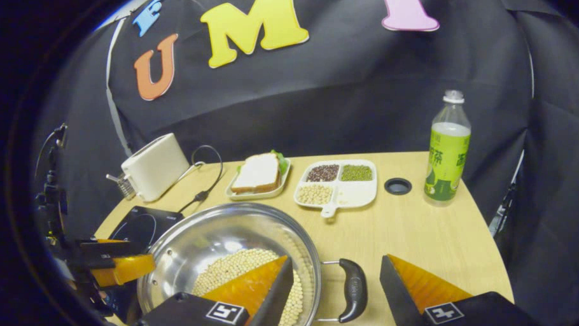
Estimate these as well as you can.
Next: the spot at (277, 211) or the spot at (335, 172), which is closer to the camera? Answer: spot at (277, 211)
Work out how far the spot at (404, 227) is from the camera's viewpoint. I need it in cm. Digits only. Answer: 25.0
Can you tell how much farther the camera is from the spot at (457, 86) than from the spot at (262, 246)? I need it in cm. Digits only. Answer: 11.8
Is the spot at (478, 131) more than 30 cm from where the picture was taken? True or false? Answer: True.
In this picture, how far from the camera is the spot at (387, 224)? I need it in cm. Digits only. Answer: 26.7
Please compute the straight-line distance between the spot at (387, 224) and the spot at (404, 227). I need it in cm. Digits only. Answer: 2.7
